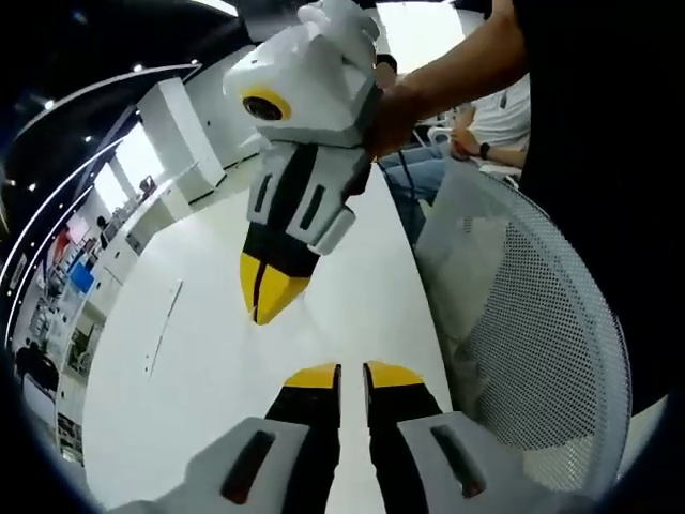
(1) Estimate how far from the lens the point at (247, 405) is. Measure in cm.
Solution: 25.1
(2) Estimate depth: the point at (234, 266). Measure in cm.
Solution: 48.2
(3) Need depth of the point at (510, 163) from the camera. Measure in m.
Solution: 0.657
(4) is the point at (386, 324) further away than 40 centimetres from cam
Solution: No
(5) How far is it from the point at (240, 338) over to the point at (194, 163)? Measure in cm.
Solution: 416.6
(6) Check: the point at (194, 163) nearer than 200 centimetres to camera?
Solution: No
